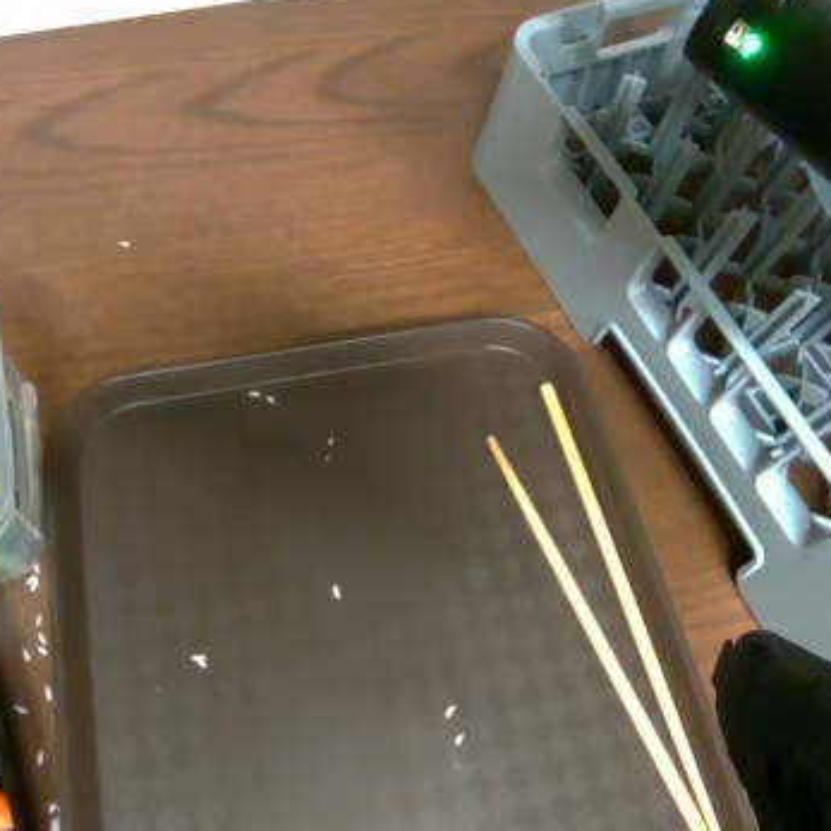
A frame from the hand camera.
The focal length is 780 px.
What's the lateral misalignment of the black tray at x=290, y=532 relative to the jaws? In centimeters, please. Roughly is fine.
Left 3 centimeters.
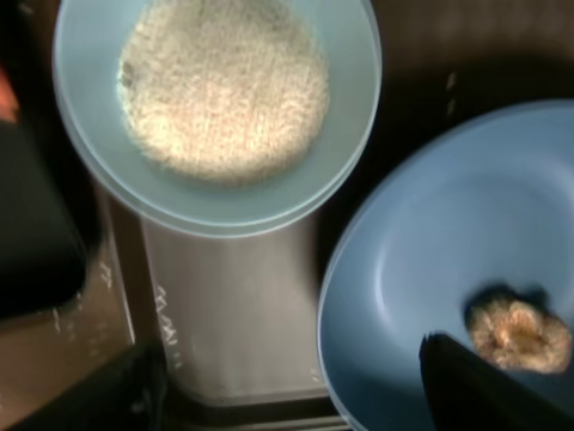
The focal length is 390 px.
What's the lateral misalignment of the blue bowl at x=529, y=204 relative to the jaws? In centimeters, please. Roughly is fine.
Right 14 centimeters.
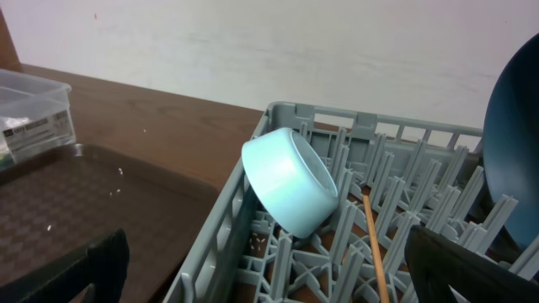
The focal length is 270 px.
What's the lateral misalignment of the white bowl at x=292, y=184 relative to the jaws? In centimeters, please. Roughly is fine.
Right 2 centimeters.
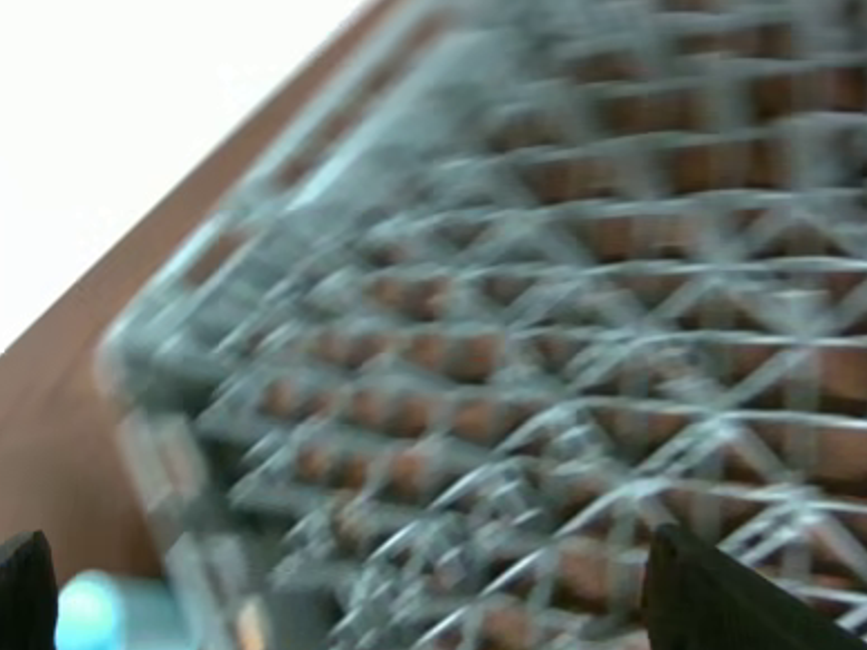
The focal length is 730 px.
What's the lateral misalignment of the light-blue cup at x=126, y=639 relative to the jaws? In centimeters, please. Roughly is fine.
Left 14 centimeters.
